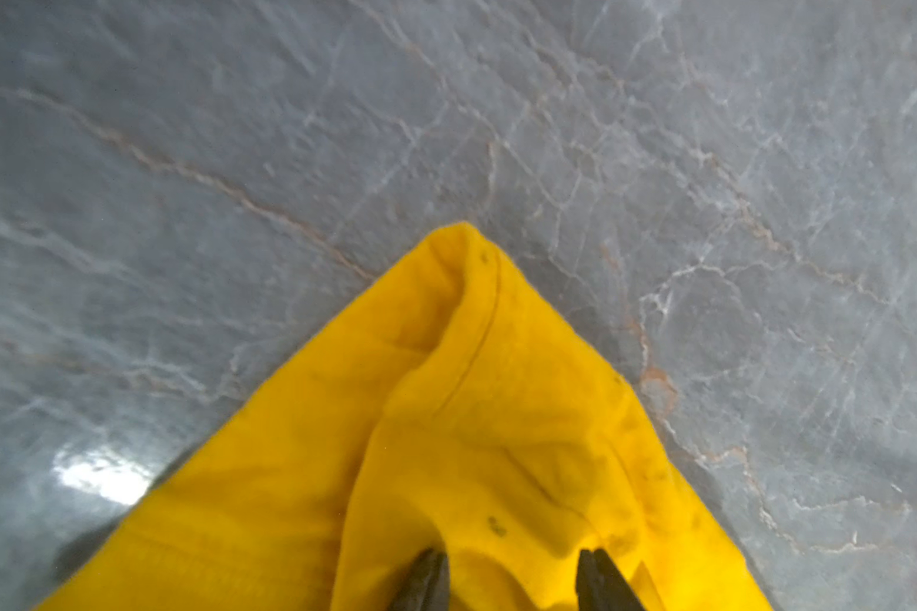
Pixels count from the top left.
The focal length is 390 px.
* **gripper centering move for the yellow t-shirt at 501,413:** 0.2cm to the left and 3.6cm up.
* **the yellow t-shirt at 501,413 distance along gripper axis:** 0.8cm.
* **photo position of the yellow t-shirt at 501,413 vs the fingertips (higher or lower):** Higher.
